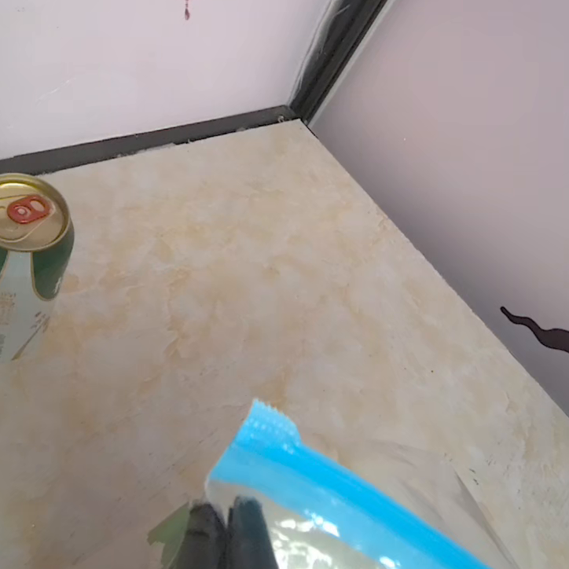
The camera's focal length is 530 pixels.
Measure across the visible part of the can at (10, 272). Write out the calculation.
Actual span ≈ 11.5 cm
Opposite edges: (3, 360), (19, 173)
Span in pixels = sqrt((19 - 3)^2 + (360 - 173)^2) = 188 px
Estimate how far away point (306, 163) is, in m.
0.671
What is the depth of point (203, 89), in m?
0.640
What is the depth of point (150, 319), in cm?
43.0
